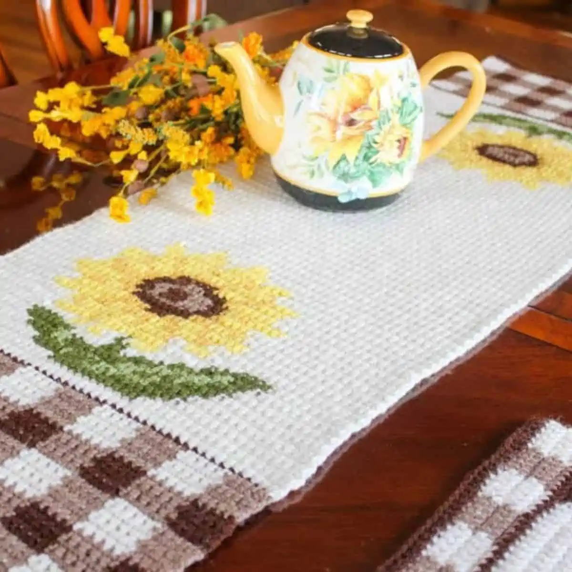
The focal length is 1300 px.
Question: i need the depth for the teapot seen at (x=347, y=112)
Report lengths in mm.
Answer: 1094 millimetres.

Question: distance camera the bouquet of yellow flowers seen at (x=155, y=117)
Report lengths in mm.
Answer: 1214 millimetres.

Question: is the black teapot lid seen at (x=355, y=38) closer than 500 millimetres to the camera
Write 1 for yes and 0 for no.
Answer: 0

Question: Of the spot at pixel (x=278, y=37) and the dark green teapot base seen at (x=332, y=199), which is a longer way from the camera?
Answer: The spot at pixel (x=278, y=37).

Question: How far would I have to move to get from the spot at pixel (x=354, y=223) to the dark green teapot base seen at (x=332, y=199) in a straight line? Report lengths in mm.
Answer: 29 millimetres.

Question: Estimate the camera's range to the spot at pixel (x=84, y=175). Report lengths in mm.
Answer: 1204 millimetres.

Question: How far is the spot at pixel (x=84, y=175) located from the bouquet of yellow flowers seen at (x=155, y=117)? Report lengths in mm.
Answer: 85 millimetres.

